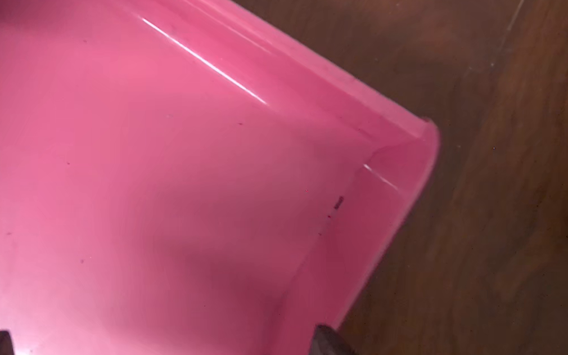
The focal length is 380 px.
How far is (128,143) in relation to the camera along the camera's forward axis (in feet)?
0.471

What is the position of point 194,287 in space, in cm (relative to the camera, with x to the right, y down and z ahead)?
(-3.4, 3.9, 14.6)

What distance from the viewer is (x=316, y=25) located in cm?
19.5

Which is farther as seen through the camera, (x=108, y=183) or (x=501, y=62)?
(x=501, y=62)

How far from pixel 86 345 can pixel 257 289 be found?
69 millimetres

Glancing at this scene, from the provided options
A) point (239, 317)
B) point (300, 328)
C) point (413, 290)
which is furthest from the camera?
point (413, 290)

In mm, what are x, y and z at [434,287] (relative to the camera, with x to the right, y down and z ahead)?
(52, 37, 170)

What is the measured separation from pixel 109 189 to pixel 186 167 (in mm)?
32

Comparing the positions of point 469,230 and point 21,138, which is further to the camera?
point 469,230

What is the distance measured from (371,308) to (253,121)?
3.22 inches

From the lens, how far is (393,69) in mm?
188

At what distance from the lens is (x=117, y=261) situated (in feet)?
0.462

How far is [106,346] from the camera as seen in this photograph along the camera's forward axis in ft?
0.454

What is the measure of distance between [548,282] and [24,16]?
221 mm

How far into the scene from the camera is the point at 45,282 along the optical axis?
135 mm

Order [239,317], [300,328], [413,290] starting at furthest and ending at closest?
[413,290] → [239,317] → [300,328]

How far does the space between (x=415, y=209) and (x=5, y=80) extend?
0.177 metres

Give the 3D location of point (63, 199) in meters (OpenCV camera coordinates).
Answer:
(-0.088, 0.009, 0.137)

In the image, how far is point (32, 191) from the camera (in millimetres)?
135

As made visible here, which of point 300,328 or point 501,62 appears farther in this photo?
point 501,62

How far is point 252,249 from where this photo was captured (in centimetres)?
15.0

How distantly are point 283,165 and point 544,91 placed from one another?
0.104m

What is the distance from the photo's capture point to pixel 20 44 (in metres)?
0.135
